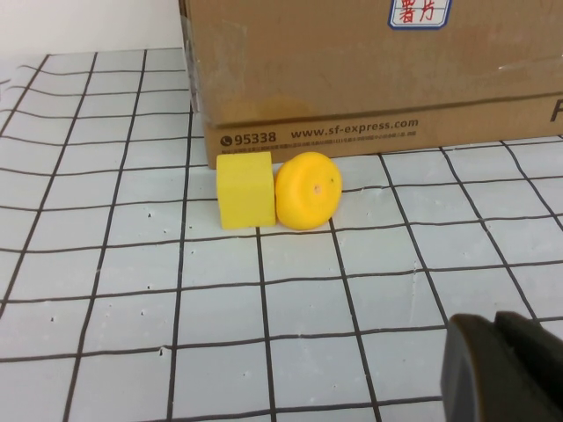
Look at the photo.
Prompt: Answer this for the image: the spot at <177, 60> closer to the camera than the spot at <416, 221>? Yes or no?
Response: No.

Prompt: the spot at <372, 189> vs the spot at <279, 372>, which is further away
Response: The spot at <372, 189>.

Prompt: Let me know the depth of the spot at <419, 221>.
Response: 34.7 cm.

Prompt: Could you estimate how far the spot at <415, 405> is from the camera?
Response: 25.2 cm.

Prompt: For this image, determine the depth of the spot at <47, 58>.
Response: 53.0 cm.

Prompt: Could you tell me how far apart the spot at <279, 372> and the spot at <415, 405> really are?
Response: 6.7 cm.

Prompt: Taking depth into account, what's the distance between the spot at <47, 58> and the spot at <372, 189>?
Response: 36.1 cm.

